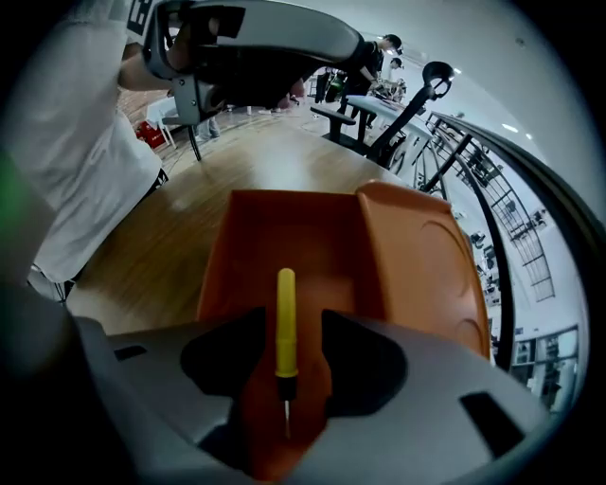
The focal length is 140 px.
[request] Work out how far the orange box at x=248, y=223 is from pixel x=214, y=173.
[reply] around 13 cm
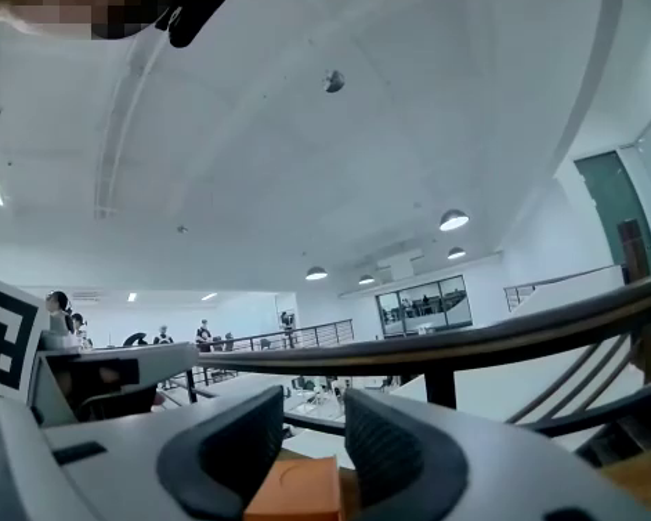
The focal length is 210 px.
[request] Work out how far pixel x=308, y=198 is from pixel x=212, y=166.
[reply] around 152 cm
